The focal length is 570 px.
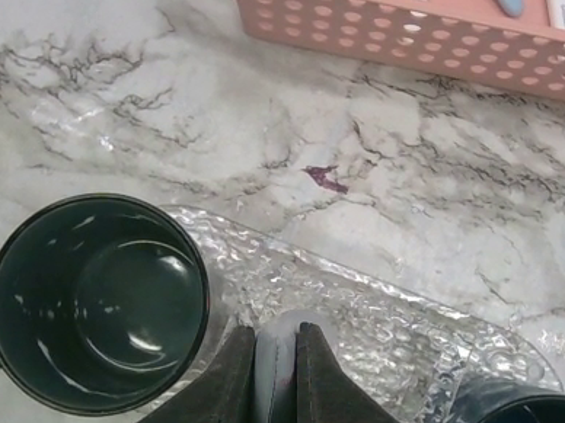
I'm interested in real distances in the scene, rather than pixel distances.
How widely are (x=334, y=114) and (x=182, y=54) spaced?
95mm

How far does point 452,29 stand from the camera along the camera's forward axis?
0.913 ft

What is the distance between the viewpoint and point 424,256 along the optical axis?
1.067 feet

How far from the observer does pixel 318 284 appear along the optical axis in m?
0.322

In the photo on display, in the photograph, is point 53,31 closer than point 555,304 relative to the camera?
No

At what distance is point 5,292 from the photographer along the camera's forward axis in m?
0.237

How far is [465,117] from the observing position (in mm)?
338

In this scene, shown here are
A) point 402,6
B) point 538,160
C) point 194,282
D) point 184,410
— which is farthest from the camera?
point 538,160

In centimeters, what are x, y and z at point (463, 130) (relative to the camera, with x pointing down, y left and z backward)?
(-4.8, -10.7, -33.7)

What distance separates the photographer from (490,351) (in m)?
0.316

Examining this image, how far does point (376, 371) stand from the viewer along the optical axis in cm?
31.4

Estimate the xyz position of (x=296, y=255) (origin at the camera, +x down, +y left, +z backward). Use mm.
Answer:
(25, -8, -325)

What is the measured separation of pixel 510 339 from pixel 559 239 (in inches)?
2.61

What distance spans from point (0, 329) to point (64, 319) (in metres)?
0.060

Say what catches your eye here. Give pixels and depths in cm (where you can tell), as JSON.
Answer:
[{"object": "dark green glazed mug", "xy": [98, 303], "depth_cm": 30.8}, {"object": "small clear bumpy plastic tray", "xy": [366, 310]}]

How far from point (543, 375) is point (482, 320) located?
0.156 ft

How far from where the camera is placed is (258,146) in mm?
335

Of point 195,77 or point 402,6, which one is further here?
point 195,77
